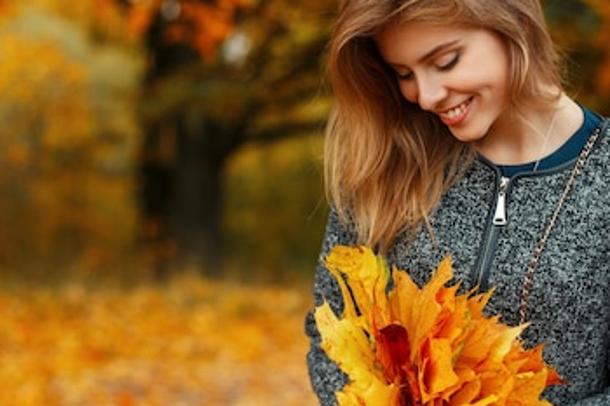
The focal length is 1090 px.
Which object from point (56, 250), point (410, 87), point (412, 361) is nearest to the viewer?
point (412, 361)

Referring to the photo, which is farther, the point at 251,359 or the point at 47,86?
the point at 47,86

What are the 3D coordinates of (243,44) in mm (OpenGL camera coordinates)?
(-759, 1952, -13513)

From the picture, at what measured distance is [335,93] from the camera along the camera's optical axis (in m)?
2.24

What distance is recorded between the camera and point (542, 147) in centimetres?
205

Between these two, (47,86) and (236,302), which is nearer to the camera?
(236,302)

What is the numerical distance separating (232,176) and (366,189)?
1697 centimetres

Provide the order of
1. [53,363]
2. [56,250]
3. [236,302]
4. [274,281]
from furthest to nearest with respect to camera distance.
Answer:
1. [56,250]
2. [274,281]
3. [236,302]
4. [53,363]

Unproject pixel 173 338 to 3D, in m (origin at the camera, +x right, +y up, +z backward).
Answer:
(-1.11, -1.15, -9.26)

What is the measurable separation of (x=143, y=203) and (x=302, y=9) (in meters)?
3.29

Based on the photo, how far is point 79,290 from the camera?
35.8 feet

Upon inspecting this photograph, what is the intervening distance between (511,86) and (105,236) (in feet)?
52.9

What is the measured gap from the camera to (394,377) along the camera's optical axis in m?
1.74

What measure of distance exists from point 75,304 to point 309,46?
4.11 meters

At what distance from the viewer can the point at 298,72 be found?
12463 mm

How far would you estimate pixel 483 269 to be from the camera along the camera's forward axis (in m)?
2.00

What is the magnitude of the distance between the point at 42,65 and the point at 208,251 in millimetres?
3903

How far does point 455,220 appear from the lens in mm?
2086

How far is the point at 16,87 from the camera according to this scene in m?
15.1

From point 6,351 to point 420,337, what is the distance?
24.4ft

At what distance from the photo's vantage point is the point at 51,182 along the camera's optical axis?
17.2 metres

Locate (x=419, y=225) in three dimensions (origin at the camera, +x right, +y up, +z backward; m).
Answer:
(0.22, -0.04, -2.10)

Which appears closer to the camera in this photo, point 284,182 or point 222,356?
point 222,356
